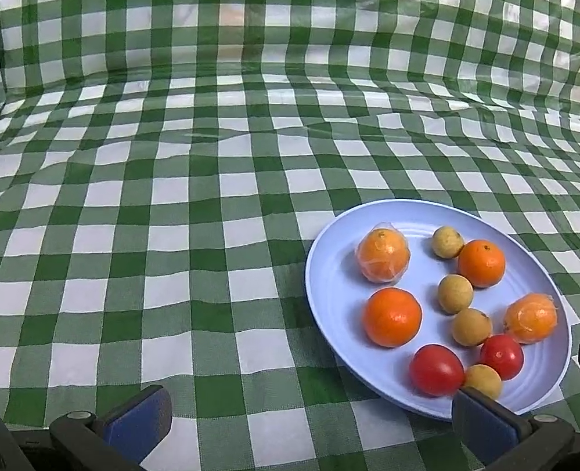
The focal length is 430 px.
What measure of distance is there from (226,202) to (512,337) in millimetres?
257

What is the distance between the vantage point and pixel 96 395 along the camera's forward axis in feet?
0.73

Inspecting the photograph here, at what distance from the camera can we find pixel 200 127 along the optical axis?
0.46 m

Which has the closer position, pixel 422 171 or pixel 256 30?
pixel 422 171

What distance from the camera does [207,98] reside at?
19.96 inches

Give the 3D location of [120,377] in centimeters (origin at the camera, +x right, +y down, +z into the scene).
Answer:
(-10.3, 8.3, 23.6)

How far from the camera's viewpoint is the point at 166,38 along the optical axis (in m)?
0.53

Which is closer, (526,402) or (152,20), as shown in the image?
(526,402)

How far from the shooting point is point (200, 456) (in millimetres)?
205

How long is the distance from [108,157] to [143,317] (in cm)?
20.3

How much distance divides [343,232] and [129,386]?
0.620 feet

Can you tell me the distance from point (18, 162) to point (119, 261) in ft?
0.65

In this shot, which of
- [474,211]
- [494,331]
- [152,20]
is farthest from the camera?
[152,20]

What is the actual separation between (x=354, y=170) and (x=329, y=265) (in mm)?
146

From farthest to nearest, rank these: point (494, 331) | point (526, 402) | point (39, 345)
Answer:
point (494, 331)
point (39, 345)
point (526, 402)

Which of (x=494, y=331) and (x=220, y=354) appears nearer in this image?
(x=220, y=354)

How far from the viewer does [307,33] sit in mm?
558

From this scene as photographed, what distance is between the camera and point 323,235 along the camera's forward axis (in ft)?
1.02

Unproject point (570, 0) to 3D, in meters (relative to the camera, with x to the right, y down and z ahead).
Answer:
(0.480, -0.438, 0.562)

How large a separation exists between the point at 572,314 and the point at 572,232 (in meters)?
0.14

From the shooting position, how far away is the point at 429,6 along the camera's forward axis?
1.824ft

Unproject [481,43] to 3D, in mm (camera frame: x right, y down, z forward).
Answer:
(298, -317, 598)

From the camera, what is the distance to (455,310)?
28.8 centimetres
